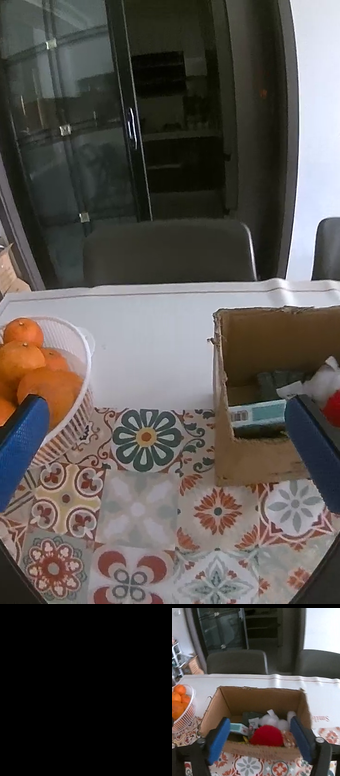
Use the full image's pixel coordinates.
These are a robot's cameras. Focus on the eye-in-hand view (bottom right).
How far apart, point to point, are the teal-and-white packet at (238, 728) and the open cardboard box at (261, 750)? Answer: 10.3 cm
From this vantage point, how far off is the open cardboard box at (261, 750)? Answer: It's 19.9 cm away.
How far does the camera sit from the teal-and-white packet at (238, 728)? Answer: 28.1 cm or so.
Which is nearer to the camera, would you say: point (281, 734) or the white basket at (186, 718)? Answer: I'd say point (281, 734).
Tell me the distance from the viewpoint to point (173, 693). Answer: The depth is 36.9 cm.
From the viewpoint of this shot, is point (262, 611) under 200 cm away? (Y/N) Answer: N
